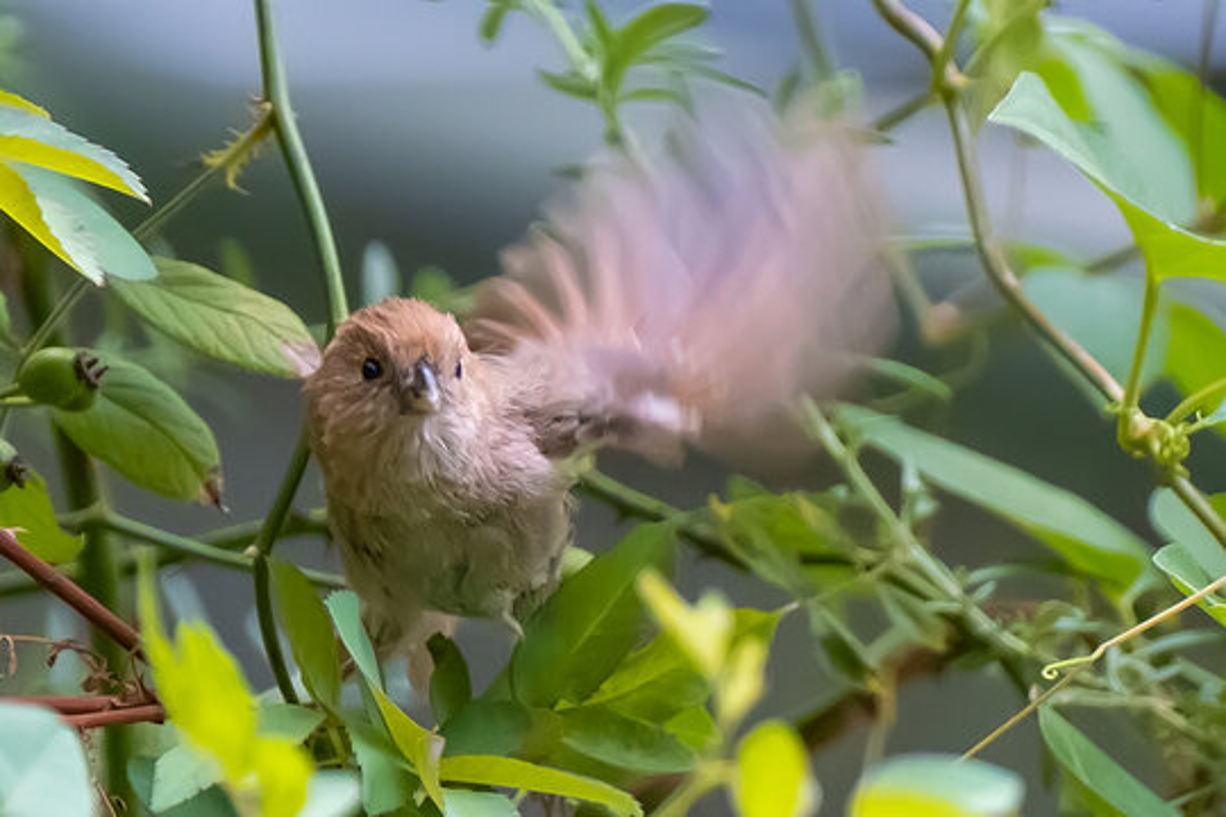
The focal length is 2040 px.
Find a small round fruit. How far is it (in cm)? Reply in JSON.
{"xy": [62, 377], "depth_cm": 31.6}
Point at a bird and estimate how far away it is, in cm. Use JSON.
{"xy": [595, 364], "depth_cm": 34.5}
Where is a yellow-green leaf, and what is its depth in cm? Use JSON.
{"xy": [223, 318], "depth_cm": 33.6}
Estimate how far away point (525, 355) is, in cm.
36.7
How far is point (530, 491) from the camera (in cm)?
35.1
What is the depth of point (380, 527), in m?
0.350
